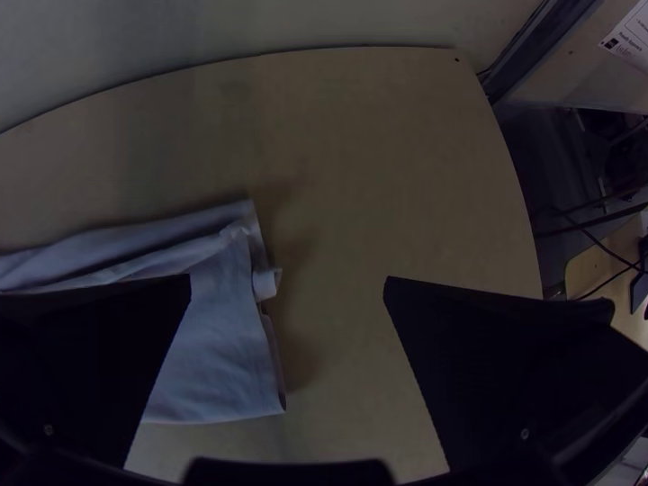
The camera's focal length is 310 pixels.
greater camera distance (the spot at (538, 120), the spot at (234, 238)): spot at (538, 120)
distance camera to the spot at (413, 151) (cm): 30.2
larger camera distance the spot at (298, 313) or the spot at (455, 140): spot at (455, 140)
